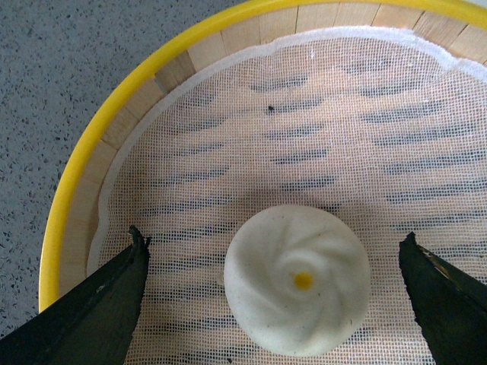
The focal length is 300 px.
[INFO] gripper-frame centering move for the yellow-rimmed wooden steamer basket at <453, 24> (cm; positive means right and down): [+7.7, -6.5]
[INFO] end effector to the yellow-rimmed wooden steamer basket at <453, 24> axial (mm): 62
